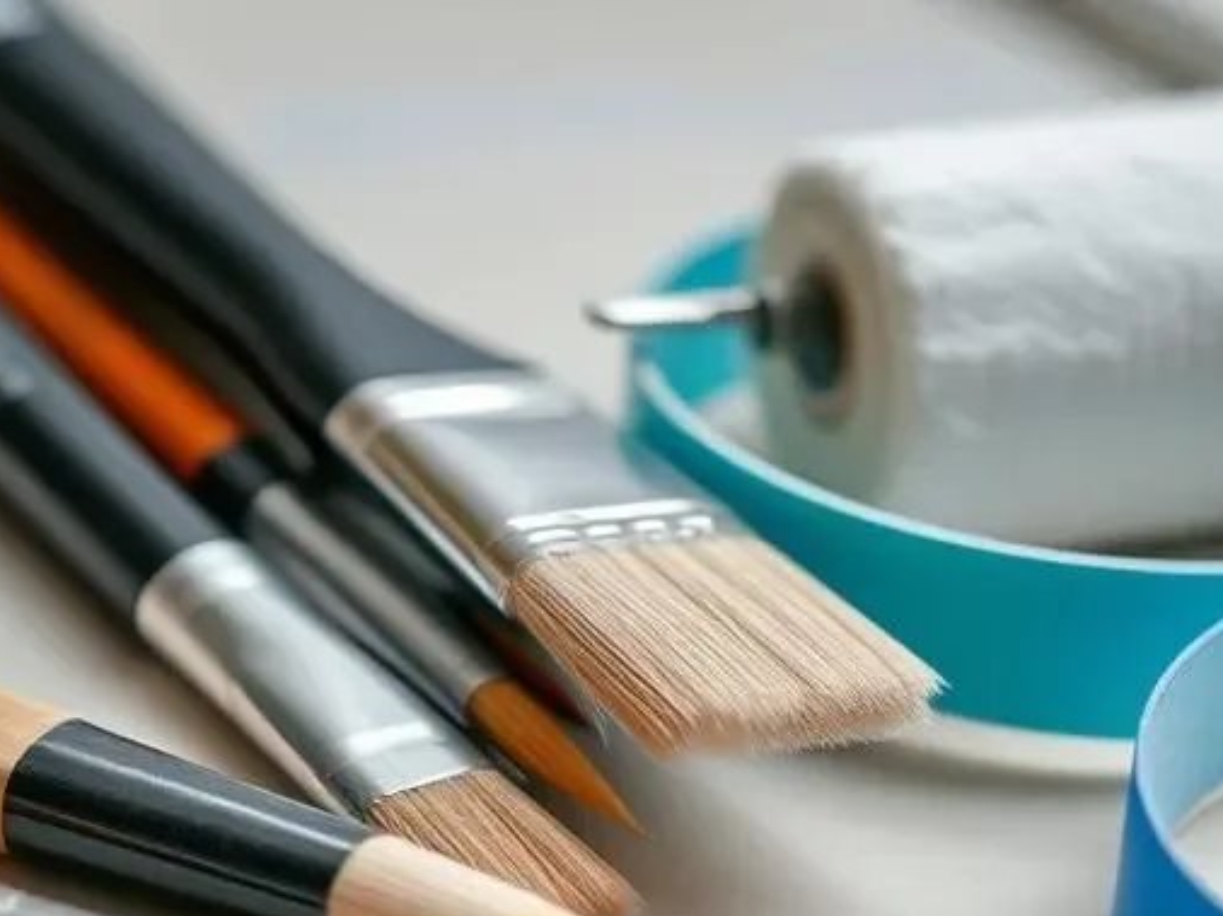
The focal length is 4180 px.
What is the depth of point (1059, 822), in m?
0.444
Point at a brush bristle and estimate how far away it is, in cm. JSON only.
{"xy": [719, 648], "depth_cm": 41.7}
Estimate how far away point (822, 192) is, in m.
0.478
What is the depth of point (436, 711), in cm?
43.5
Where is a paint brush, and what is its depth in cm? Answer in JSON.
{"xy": [218, 458], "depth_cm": 47.5}
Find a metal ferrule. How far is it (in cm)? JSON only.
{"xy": [513, 470], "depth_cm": 44.9}
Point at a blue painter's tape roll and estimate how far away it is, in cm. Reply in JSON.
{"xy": [1021, 593], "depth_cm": 44.7}
